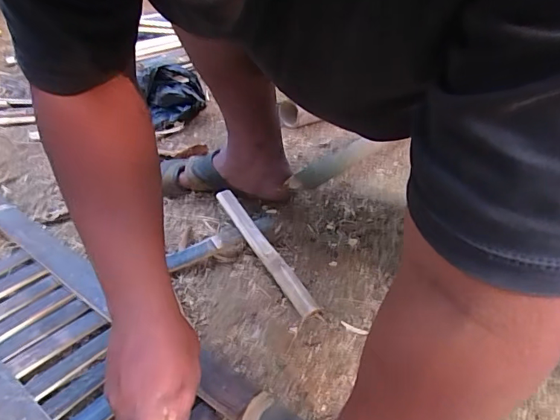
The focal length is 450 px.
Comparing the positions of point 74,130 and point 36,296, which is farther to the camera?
point 36,296

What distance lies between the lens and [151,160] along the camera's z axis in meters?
0.411

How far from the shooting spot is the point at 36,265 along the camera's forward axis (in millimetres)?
617

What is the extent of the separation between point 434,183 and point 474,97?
0.131 ft

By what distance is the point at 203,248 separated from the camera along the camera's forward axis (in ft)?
2.088

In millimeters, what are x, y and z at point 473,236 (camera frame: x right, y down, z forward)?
(76, 11, 179)

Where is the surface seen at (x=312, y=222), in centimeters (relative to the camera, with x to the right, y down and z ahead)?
(5.1, 2.0, 70.8)

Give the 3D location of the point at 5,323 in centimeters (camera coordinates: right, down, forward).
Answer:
(-32.8, 13.6, 52.7)

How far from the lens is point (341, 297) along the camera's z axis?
0.582 meters

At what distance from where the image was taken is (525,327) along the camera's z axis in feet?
0.606

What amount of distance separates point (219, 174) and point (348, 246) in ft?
0.796

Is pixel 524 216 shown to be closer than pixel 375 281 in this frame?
Yes

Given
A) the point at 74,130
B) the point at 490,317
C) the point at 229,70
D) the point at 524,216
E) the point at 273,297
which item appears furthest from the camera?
the point at 229,70

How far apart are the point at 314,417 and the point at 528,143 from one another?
0.385 m

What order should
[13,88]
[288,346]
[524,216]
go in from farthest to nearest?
[13,88] > [288,346] > [524,216]

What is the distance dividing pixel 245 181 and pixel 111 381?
0.413m

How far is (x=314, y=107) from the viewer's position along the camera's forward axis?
16.21 inches

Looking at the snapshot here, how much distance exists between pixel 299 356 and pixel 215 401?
0.116 metres

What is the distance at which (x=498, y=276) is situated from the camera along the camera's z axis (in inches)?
7.07

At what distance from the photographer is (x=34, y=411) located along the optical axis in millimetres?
427

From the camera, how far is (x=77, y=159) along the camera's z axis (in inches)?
15.05

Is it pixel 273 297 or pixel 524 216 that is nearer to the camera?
pixel 524 216

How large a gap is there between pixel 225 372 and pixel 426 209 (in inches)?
13.67
